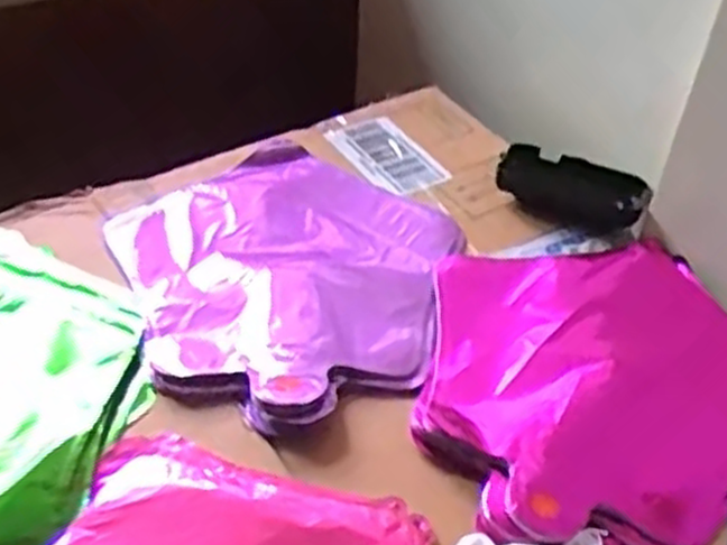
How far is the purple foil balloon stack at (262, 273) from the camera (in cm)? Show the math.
Endpoints: (145, 349), (465, 239)
True size ≈ 22.7 cm
Apparent size = √((465 - 145)² + (349 - 239)²) = 338 px
Focal length ≈ 880 px
Distance from the camera = focal length × true size / apparent size = 880 × 22.7 / 338 = 59.1 cm
